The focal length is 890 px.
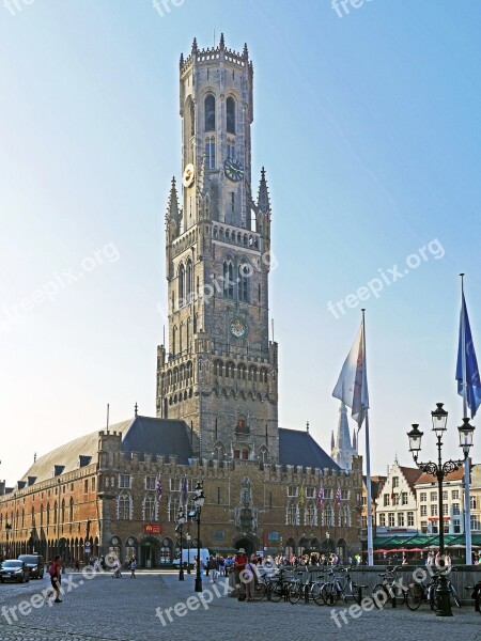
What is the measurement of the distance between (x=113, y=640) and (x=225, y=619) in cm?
670

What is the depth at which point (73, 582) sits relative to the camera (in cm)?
5097

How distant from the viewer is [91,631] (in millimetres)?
20359

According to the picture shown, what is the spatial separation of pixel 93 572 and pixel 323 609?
165 feet

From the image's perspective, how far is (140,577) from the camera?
6456 centimetres

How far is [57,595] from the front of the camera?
103 ft

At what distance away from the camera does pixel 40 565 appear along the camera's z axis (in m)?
58.0

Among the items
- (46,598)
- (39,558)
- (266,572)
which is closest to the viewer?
(46,598)

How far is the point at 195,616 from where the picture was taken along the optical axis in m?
25.0

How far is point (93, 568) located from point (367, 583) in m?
50.8

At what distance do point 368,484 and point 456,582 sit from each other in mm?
10548

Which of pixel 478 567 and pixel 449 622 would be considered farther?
pixel 478 567

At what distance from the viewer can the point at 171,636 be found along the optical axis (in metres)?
19.4

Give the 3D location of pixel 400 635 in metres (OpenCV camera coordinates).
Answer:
(3.56, 7.02, 19.75)

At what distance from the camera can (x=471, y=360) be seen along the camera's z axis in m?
35.3

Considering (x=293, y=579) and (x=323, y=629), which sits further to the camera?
(x=293, y=579)

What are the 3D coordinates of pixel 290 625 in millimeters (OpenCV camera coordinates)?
(1255, 7707, 22375)

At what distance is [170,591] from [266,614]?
16.4m

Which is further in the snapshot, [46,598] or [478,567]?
[46,598]

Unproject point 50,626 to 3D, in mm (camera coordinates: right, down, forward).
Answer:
(-4648, 7502, 21703)

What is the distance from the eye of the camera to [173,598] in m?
34.6

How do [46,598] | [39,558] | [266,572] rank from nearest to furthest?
[46,598] → [266,572] → [39,558]

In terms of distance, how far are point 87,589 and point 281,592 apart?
14243mm
